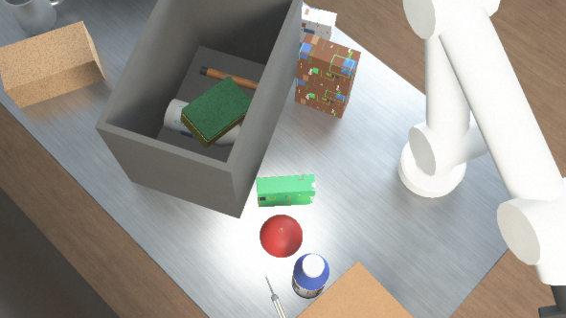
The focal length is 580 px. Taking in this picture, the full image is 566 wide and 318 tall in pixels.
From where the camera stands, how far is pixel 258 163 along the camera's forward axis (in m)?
0.968

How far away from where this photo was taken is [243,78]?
1.065m

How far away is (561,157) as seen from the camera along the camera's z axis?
75.33 inches

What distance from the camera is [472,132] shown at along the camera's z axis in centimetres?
86.5

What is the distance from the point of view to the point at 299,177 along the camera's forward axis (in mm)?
919

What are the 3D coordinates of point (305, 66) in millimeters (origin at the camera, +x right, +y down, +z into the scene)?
(34, -146, 932)

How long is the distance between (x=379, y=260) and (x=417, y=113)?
0.898 feet

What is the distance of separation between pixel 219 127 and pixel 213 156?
0.099 metres

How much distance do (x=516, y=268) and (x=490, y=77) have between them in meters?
1.235

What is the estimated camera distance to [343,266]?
0.941 meters

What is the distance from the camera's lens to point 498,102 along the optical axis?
2.309 ft

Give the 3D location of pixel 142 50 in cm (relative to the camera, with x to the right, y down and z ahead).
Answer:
(-20.3, -15.7, 83.7)

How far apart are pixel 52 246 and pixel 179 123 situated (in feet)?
3.123

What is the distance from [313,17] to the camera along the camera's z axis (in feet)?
3.372

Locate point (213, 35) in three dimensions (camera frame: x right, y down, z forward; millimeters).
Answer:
(-125, -219, 1043)

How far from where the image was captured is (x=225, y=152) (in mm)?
1009
